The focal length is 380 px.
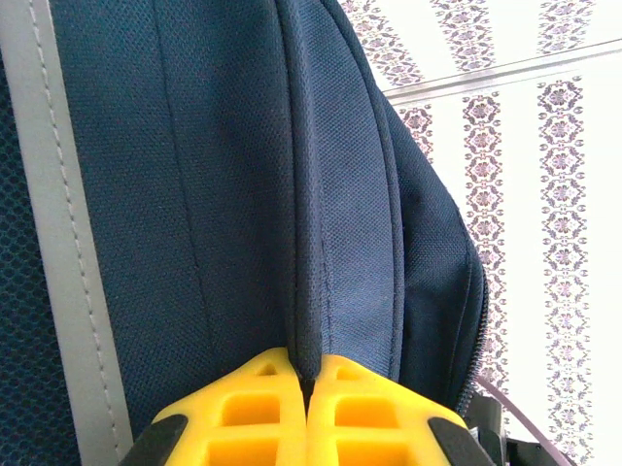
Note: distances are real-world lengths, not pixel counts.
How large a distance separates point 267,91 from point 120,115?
3.3 cm

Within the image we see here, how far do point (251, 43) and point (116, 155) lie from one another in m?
0.04

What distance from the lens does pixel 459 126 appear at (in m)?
0.80

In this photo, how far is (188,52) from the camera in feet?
0.29

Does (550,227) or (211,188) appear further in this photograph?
(550,227)

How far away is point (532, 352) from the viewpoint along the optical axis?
73.4 cm

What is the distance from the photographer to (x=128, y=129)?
84 mm

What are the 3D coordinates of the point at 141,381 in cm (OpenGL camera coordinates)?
(-3.6, -3.2, -8.4)

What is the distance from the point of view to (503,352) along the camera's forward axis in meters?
0.76

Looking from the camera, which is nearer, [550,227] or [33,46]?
[33,46]

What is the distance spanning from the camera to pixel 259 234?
0.09 metres

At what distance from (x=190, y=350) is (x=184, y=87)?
0.06 meters

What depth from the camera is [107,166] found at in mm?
82

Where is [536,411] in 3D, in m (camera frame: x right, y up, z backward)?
(0.449, -0.338, -0.731)

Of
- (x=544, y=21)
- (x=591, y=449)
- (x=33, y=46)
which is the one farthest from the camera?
(x=591, y=449)

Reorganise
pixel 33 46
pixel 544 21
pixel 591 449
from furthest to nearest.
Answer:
pixel 591 449
pixel 544 21
pixel 33 46

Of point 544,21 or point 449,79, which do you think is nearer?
point 544,21

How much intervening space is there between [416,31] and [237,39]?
24.03 inches

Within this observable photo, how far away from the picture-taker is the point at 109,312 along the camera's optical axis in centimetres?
8.2

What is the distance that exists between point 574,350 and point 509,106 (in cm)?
48.2

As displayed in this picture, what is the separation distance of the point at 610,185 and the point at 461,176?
0.25 meters

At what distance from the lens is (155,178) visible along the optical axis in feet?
0.28

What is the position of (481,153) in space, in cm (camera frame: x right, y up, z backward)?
(36.1, 16.8, -77.6)
